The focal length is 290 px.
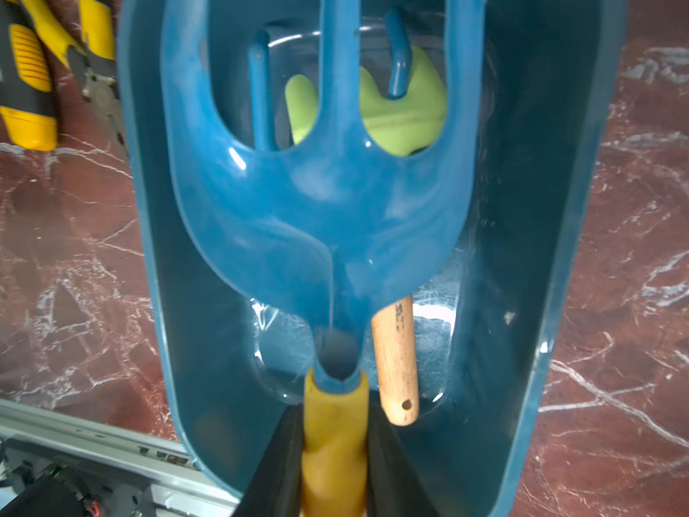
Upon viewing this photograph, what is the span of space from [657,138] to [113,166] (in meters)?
0.311

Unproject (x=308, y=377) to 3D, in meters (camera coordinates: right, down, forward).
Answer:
(-0.010, 0.030, 0.079)

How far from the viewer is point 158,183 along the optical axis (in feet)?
0.413

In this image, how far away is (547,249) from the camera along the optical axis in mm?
99

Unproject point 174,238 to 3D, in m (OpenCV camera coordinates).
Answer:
(-0.083, -0.009, 0.137)

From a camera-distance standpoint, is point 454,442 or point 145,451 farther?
point 145,451

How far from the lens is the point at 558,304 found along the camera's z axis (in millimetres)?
98

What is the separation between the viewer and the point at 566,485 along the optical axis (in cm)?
19.1

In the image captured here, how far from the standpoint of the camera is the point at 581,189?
0.291 feet

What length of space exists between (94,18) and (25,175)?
141 millimetres

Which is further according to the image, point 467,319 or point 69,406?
point 69,406

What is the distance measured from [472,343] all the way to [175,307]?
16.0cm

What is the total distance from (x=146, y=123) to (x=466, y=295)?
6.89 inches

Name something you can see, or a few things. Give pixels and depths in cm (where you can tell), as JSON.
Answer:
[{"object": "green rake", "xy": [404, 121], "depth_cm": 12.8}, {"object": "storage box", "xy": [530, 224]}]

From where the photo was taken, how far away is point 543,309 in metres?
0.100

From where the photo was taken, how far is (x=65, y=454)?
0.978 ft

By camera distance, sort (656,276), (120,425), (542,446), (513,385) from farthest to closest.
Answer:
1. (120,425)
2. (542,446)
3. (656,276)
4. (513,385)

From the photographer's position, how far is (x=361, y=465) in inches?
2.99
